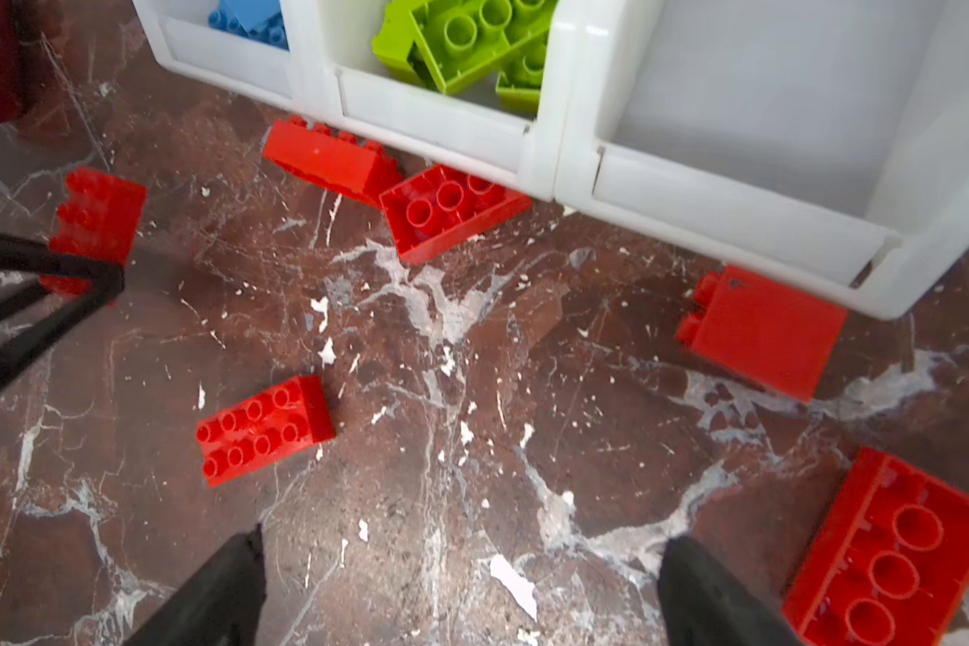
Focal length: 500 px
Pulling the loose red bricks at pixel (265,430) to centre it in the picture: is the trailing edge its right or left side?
left

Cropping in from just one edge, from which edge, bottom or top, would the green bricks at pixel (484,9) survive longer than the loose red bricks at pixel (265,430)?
bottom

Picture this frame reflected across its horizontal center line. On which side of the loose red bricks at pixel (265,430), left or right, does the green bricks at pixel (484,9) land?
right

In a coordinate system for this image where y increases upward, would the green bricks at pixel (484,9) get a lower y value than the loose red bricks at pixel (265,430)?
no

